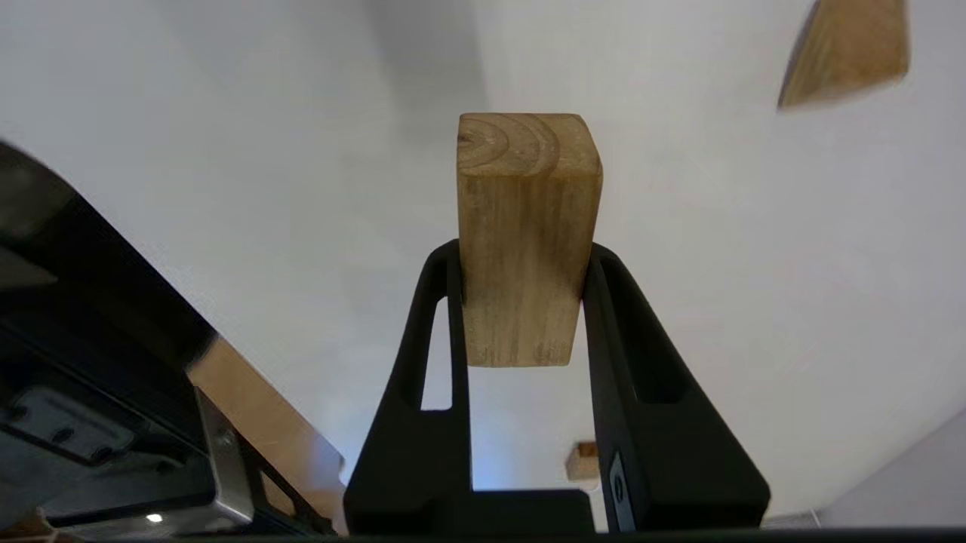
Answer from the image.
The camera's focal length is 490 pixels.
estimated depth of the arched block: 0.100 m
the arched block physical width: 0.028 m
the arched block major axis length: 0.062 m
